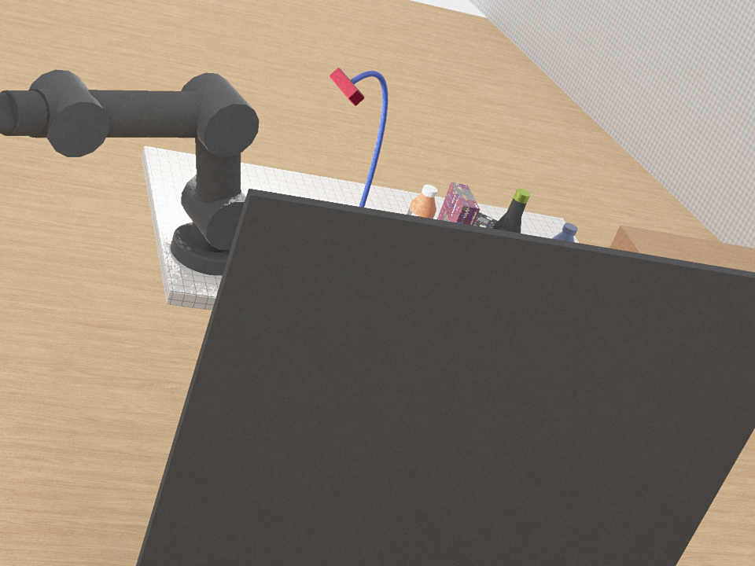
The actual distance between the spot at (437, 253) and the spot at (81, 100) is close to 0.65 metres.
From the look of it, the spot at (148, 237) is 4.27 metres from the camera.
From where the picture was taken, the spot at (566, 235) is about 2.71 metres away.
The difference in camera distance, the spot at (553, 45) minus the spot at (437, 253), is 4.86 metres.
Between the spot at (143, 215) and the spot at (207, 241), the distance is 2.01 metres.
